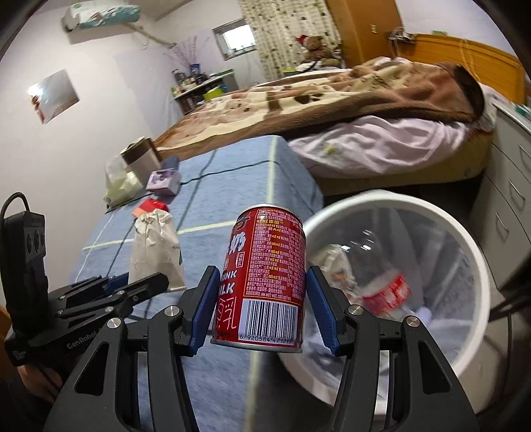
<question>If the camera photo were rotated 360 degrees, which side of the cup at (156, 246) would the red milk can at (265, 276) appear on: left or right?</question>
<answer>Right.</answer>
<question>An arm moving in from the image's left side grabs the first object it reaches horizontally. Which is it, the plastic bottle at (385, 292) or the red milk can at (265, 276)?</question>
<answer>The red milk can.</answer>
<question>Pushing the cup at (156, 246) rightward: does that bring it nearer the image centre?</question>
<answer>Yes.</answer>
